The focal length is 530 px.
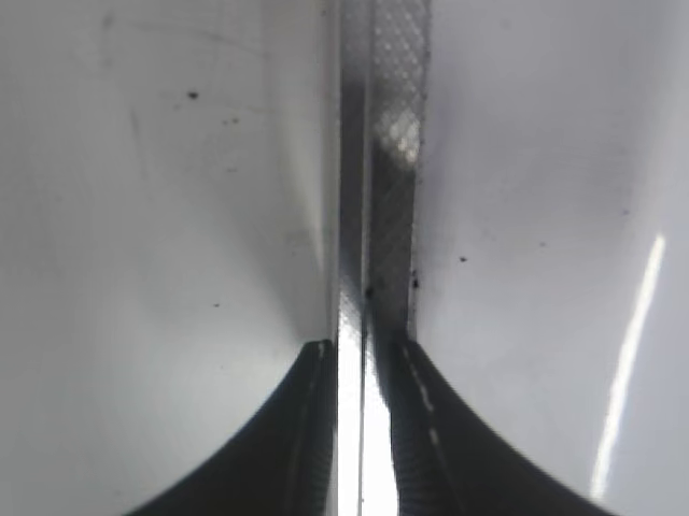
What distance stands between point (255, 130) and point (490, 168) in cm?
4.8

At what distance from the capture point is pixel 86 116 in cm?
10.3

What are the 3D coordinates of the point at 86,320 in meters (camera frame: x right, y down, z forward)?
(-0.058, 0.018, 0.119)

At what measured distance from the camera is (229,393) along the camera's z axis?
0.425ft

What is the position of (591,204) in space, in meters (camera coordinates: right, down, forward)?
(0.053, -0.008, 0.115)

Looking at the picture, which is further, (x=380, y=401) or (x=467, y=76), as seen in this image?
(x=380, y=401)

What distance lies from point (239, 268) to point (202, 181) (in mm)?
21

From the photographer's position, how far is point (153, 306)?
119 mm

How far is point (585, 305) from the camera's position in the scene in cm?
12.4

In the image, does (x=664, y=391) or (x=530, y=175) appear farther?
(x=664, y=391)

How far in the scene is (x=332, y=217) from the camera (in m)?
0.114

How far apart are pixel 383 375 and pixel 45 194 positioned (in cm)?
8.2

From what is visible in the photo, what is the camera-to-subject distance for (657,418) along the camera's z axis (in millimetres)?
139

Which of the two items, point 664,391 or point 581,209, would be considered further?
point 664,391

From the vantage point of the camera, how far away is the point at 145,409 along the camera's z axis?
130 millimetres

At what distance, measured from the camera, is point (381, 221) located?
11.0 centimetres

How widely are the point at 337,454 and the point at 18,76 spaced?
10.9 centimetres

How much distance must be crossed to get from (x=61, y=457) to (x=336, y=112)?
109 millimetres

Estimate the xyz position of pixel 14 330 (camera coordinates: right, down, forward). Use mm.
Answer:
(-73, 20, 119)

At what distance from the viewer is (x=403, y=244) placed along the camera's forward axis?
0.111m

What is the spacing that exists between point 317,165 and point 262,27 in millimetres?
28
